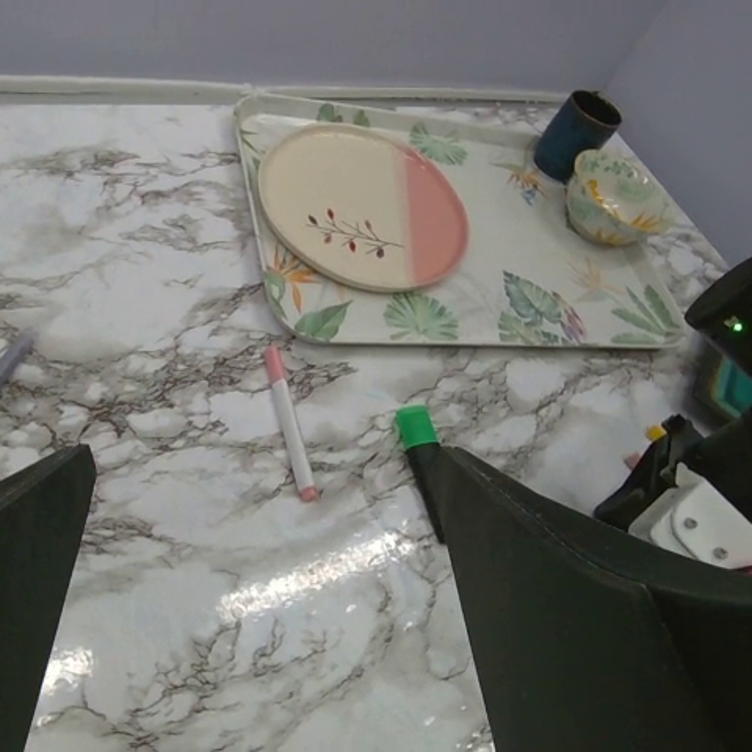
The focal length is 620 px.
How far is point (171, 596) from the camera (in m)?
0.370
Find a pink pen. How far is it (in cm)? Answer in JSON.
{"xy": [279, 387], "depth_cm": 45.7}
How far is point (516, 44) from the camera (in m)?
0.757
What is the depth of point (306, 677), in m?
0.367
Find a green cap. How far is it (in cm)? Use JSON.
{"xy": [415, 426], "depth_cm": 46.5}
